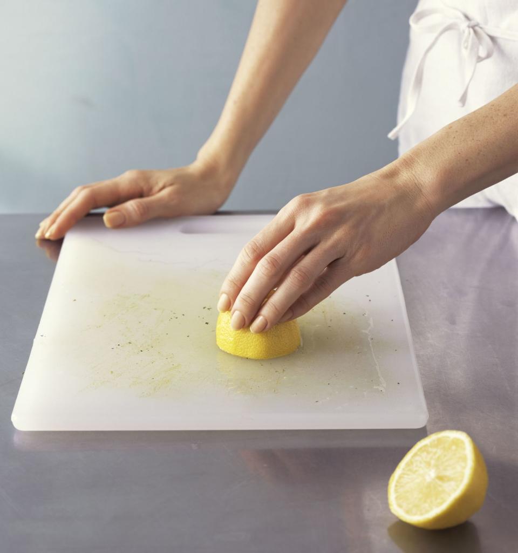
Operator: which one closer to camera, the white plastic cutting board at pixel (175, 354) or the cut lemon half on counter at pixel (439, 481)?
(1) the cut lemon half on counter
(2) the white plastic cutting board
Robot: 1
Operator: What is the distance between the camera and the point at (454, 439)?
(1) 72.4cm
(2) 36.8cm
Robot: 1
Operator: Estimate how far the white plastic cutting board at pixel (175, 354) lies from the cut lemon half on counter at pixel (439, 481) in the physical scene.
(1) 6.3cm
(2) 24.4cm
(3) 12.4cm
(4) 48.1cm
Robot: 2
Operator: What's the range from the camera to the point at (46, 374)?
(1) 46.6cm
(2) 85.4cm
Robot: 2
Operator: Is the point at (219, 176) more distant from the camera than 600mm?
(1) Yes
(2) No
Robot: 1
